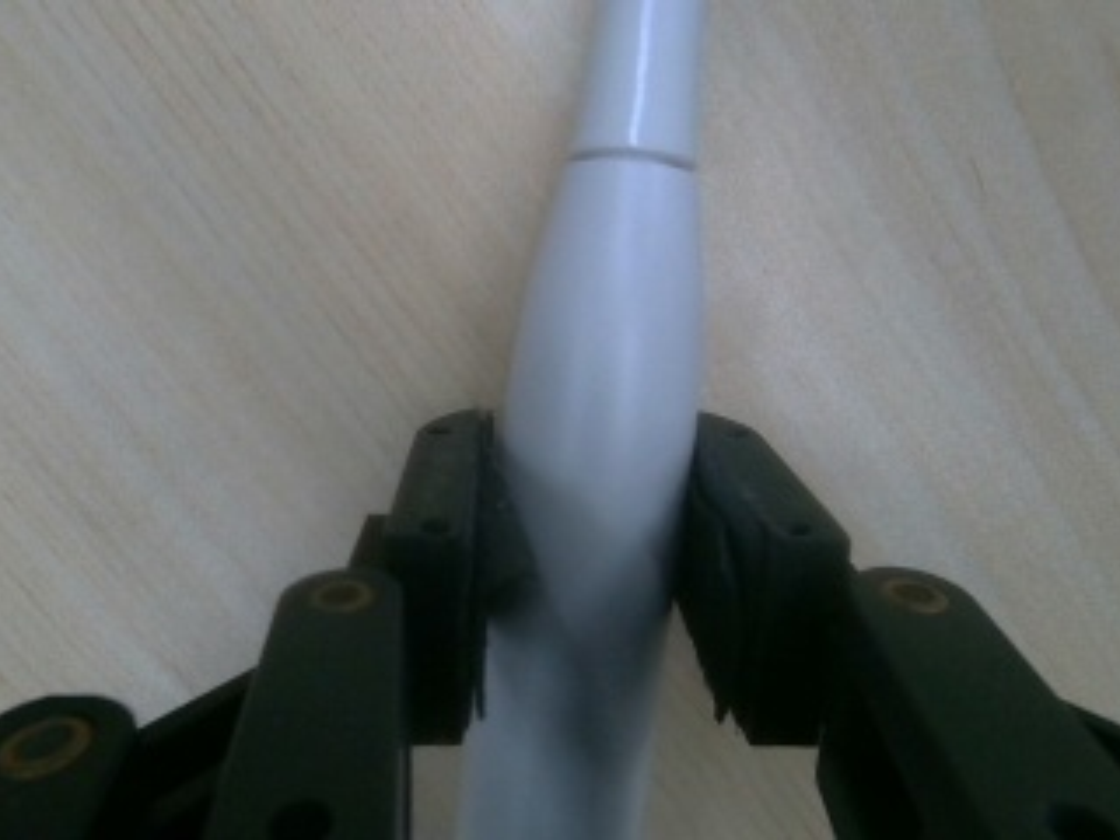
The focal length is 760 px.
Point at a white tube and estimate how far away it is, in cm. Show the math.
Pixel: (607, 365)
Endpoints: (506, 412), (694, 431)
Span in the image = sqrt((694 - 506)^2 + (431 - 412)^2) = 189 px
Actual span ≈ 2.1 cm
Distance = focal length * actual span / span in the image = 760 * 2.1 / 189 = 8.4 cm
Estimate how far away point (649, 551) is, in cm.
8.5
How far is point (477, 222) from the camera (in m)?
0.106
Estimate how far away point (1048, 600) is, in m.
0.117
